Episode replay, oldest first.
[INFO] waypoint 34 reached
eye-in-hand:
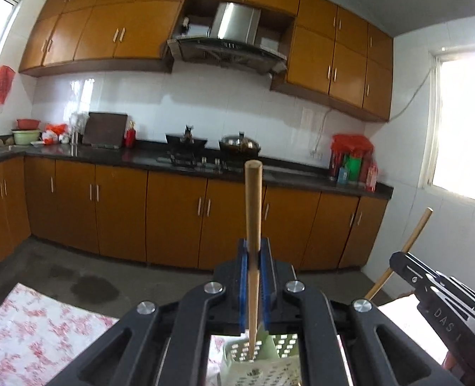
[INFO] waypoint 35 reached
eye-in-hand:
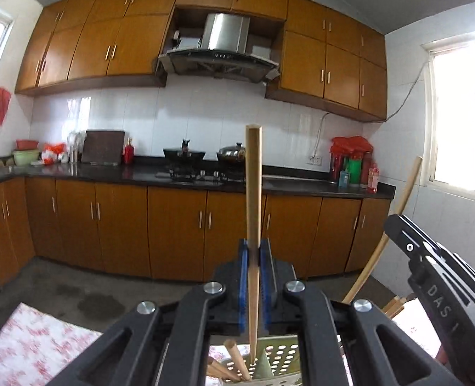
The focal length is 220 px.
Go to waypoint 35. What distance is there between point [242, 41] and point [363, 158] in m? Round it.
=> About 1.5m.
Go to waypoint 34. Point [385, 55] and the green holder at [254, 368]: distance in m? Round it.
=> About 2.4m.
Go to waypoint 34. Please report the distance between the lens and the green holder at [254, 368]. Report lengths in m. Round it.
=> About 0.2m.
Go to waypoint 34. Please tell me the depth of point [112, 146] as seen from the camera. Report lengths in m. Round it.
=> About 1.6m.
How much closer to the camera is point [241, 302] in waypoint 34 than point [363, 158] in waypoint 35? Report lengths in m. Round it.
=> 1.7m.
